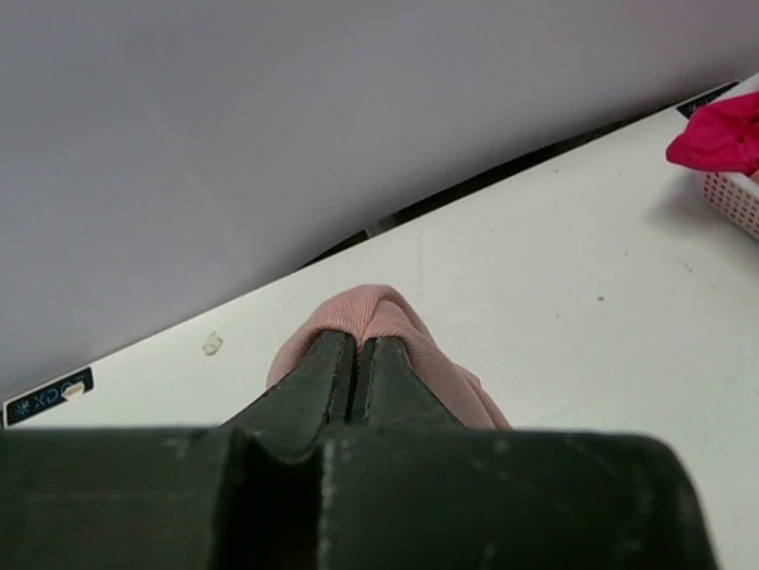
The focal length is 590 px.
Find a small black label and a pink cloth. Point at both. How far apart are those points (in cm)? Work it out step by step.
Small black label: at (18, 409), depth ≈ 71.8 cm
Pink cloth: at (370, 311), depth ≈ 14.8 cm
Offset across the image ≈ 48.2 cm
Depth offset = 71.8 − 14.8 = 57.0 cm
Straight-line distance = √(offset across the image² + depth offset²) = √(48.2² + 57.0²) = 74.6 cm
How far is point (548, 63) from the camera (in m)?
0.71
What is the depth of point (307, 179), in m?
0.70
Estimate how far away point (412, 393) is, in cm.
9.3
